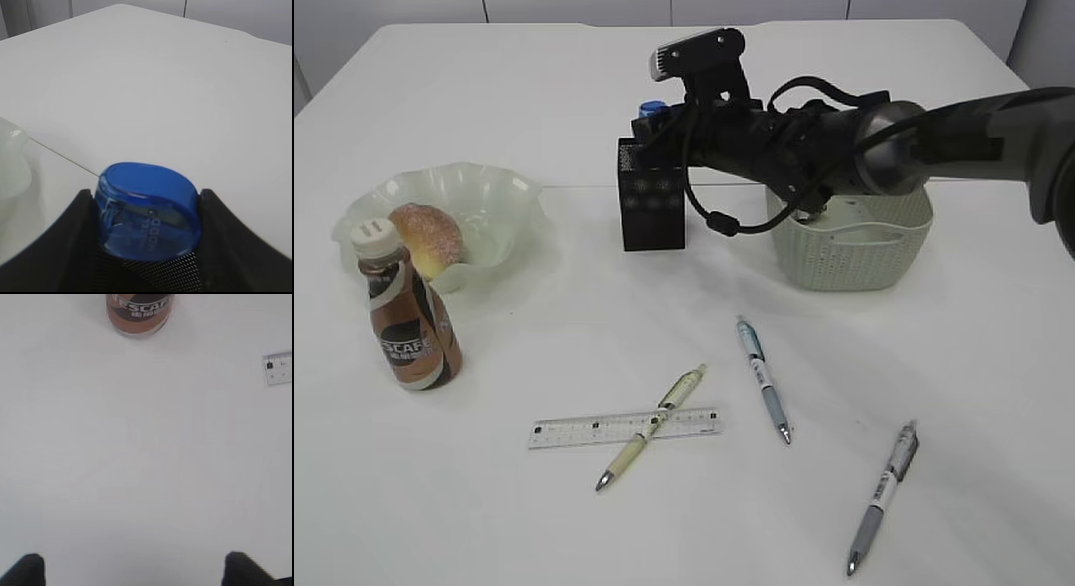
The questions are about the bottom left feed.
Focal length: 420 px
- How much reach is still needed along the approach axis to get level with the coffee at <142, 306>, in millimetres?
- Around 248 mm forward.
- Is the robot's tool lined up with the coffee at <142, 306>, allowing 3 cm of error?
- nope
